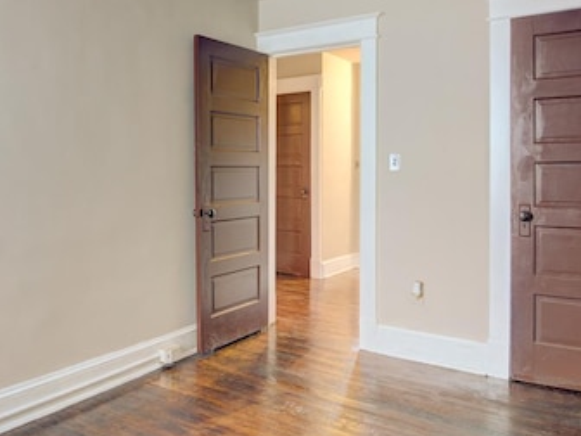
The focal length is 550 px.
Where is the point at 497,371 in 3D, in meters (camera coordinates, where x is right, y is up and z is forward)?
(1.24, -0.92, 3.49)

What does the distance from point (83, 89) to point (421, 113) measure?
2.12 metres

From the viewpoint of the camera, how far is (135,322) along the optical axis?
11.0 feet

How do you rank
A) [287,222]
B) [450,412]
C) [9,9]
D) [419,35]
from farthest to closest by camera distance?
[287,222] > [419,35] > [450,412] > [9,9]

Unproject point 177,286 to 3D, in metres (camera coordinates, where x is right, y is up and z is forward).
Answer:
(-0.77, -0.45, 3.65)

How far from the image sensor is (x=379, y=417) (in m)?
2.90

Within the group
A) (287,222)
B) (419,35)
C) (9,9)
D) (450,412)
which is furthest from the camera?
(287,222)

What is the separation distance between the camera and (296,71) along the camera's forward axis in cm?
640

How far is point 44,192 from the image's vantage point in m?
2.73

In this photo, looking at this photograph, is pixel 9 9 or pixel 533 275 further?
pixel 533 275

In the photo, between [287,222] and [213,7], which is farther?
[287,222]

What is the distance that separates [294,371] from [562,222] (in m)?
1.81

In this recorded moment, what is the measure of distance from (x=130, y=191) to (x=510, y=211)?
90.1 inches

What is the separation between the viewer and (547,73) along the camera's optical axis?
10.5 ft

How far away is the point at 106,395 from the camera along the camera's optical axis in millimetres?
3077

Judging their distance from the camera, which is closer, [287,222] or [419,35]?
[419,35]

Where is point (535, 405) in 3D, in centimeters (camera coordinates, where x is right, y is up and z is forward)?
(130, -100, 312)

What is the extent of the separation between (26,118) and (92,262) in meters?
0.88

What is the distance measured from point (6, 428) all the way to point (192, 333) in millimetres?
1358

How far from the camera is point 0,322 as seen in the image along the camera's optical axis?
8.47ft

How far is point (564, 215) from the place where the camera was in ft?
10.6

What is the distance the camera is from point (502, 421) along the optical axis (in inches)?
115

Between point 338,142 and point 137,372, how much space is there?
422 centimetres
